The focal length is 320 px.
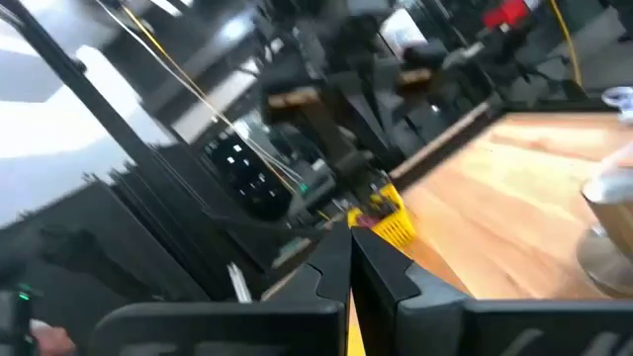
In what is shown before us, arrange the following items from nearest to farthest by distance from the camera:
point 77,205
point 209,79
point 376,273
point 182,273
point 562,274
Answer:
point 376,273 → point 562,274 → point 77,205 → point 182,273 → point 209,79

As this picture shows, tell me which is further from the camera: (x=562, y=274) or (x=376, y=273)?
(x=562, y=274)

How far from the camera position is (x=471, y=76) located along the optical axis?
3.309m

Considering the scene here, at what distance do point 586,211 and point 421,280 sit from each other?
391 mm

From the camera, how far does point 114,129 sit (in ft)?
2.401

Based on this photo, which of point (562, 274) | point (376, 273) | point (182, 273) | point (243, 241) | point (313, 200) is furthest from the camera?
point (182, 273)

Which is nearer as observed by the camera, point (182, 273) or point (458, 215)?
point (458, 215)

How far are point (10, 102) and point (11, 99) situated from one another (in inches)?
2.01

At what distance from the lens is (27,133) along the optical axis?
254.1cm

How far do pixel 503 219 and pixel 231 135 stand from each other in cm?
345.4

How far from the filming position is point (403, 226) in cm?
54.6

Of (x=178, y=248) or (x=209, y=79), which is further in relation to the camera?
(x=209, y=79)

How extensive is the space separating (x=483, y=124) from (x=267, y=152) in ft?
9.794

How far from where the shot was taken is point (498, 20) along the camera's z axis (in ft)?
7.284

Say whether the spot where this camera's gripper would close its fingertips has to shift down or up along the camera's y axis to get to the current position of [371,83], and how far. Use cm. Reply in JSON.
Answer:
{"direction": "up", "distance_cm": 10.7}

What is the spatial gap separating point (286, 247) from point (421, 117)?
358.7 cm

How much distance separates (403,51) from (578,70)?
3.422m

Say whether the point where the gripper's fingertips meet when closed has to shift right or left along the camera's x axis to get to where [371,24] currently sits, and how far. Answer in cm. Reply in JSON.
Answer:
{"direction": "right", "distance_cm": 3.3}

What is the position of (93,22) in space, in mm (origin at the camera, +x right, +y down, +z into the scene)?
(-2212, -1517, 3059)

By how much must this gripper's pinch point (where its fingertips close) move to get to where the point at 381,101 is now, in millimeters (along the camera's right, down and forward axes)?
(42, -90, 183)

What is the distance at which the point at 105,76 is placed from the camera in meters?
3.396

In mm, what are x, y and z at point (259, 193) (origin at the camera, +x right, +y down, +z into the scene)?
(-714, 152, 3619)

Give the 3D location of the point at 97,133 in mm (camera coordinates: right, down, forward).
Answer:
(-2019, -410, 2846)

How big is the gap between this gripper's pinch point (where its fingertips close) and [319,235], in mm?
695

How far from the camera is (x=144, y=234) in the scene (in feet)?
8.512

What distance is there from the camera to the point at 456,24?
11.295 ft

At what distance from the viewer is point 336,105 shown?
302mm
